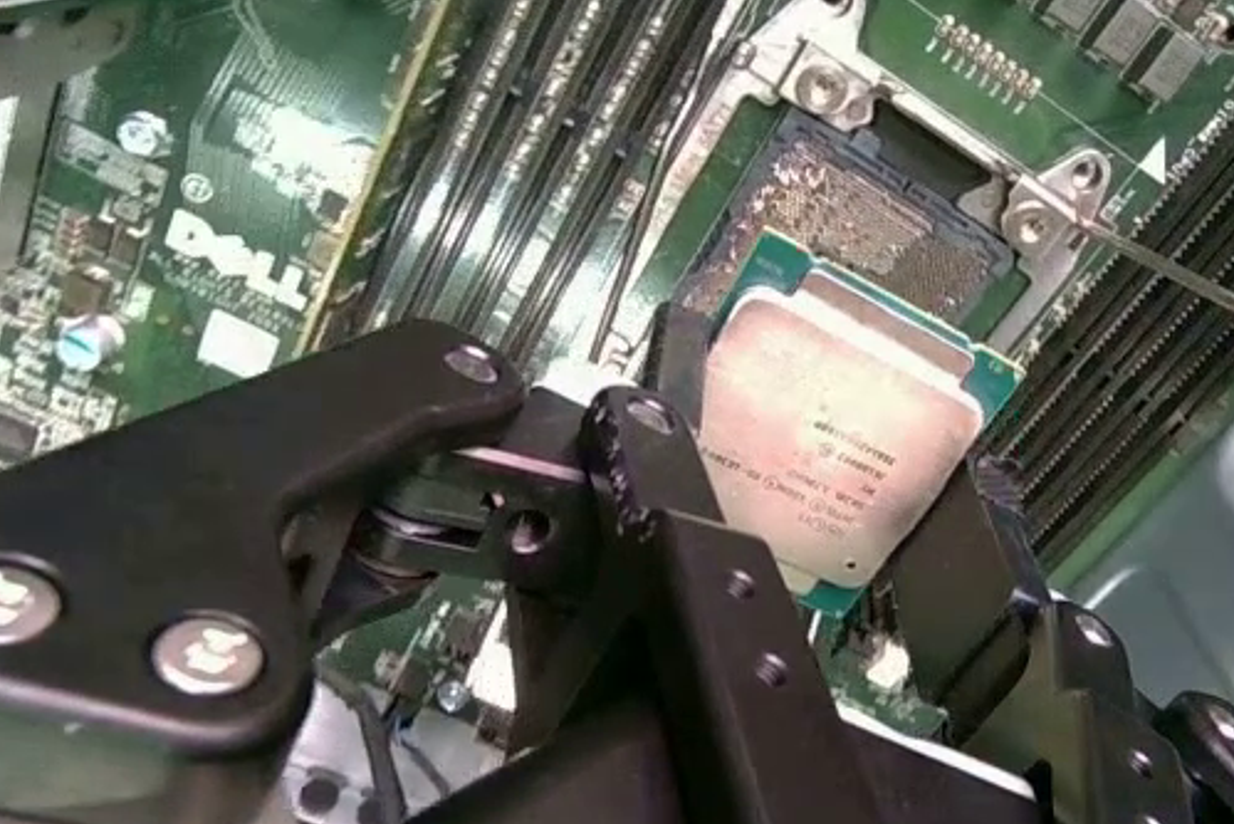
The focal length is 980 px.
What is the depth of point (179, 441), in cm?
7.5
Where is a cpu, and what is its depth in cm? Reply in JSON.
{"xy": [832, 426], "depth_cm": 14.5}
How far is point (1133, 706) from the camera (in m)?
0.111
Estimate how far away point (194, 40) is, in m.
0.165
